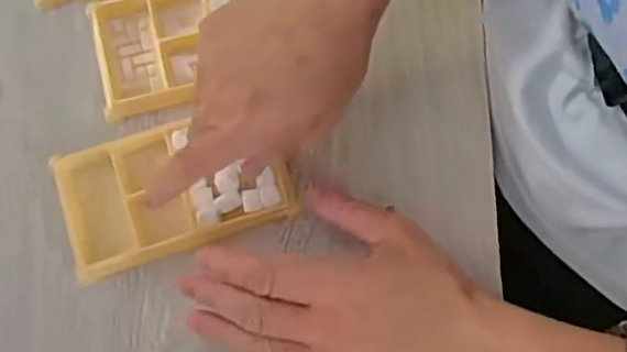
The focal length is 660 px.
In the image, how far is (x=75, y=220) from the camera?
39.4cm

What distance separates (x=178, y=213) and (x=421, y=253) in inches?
5.70

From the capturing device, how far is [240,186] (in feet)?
1.28

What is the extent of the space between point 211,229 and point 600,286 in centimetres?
23.0

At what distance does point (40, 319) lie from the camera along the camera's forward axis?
397mm

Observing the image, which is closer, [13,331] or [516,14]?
[516,14]

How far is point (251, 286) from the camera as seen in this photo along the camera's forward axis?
34.0cm

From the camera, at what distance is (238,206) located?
0.39m

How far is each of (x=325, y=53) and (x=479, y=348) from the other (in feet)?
0.54

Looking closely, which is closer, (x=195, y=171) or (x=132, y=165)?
(x=195, y=171)

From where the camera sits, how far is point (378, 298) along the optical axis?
32.6 cm

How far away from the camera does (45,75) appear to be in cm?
42.4

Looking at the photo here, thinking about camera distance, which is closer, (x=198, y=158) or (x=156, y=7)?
(x=198, y=158)

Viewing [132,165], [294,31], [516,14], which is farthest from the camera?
[132,165]

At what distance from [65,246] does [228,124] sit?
0.15m

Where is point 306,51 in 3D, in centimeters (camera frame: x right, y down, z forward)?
(-0.4, -6.2, 32.4)

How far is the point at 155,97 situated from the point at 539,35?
0.23 m

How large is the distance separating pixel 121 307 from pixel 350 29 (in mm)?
214

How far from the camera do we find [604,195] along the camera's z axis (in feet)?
1.13

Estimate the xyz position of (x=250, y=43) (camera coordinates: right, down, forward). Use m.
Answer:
(-0.032, -0.066, 0.328)

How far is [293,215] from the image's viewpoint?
0.39 metres

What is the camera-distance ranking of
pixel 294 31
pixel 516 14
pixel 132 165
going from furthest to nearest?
pixel 132 165
pixel 516 14
pixel 294 31

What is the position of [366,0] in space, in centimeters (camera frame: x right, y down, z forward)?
(2.6, -8.7, 32.4)
